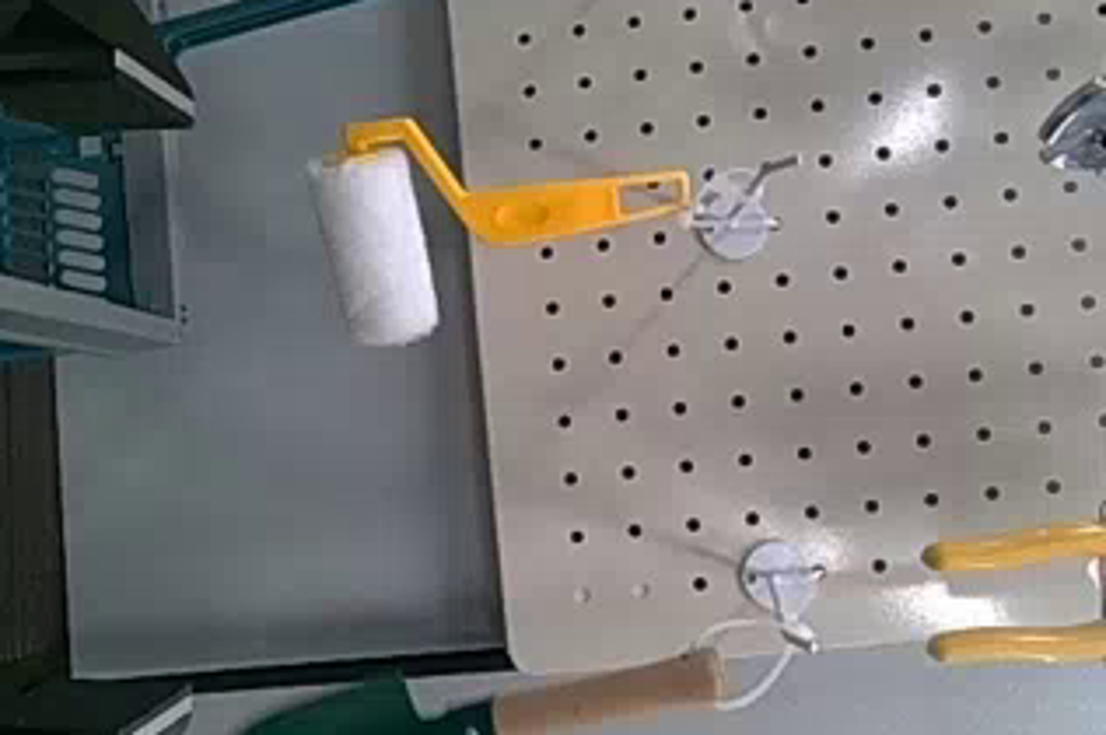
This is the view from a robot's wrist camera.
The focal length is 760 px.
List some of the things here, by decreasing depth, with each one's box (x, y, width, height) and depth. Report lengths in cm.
pegboard hook: [690, 154, 112, 108]; 37.1 cm
yellow paint roller: [308, 119, 382, 227]; 30.3 cm

